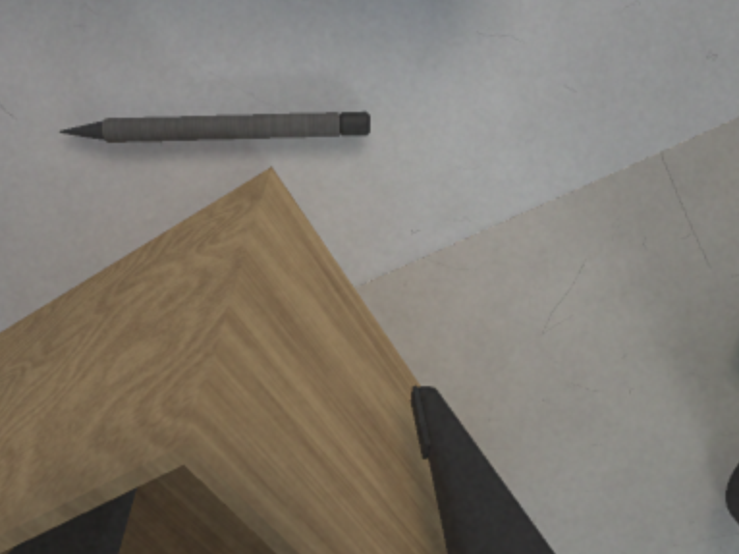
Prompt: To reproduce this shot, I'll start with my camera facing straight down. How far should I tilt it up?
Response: 30 degrees

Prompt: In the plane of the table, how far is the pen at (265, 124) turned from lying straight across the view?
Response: 1 degree

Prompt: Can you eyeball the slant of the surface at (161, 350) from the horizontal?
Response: 90 degrees

